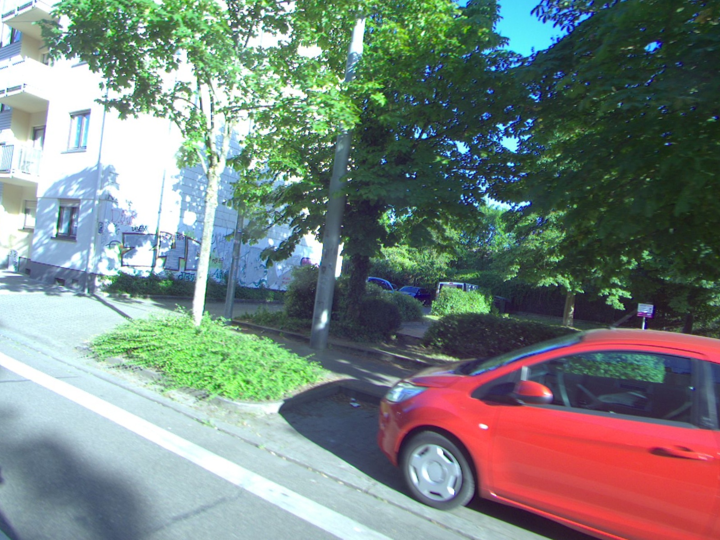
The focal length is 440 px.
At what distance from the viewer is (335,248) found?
833cm

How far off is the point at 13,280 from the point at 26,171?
3.68 meters

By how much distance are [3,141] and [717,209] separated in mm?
21658

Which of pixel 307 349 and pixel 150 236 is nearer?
pixel 307 349

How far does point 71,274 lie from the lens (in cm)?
1375

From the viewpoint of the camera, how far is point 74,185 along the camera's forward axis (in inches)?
549

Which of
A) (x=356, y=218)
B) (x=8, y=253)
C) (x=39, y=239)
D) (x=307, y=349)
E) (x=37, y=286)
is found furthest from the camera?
(x=8, y=253)

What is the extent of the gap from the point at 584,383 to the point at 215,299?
14.0 meters

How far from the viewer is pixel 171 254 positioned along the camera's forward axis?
49.0 feet

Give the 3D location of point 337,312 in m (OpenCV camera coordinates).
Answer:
(-0.54, 0.96, 10.50)

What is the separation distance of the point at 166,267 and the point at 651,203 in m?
13.8

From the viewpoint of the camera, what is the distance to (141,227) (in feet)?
45.8

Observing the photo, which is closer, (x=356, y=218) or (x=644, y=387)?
(x=644, y=387)

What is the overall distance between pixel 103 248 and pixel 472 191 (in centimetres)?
1074

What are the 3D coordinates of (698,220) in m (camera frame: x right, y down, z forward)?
(4.06, -0.57, 5.43)

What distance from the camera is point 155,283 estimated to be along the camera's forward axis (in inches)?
562

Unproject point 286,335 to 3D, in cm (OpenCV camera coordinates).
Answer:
(-151, 130, 906)

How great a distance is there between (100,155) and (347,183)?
9139 millimetres

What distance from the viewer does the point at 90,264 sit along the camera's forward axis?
514 inches

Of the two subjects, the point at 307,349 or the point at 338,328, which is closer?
the point at 307,349

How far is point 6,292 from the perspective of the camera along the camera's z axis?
443 inches

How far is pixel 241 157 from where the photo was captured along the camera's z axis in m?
7.82

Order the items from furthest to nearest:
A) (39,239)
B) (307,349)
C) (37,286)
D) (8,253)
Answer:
(8,253) → (39,239) → (37,286) → (307,349)
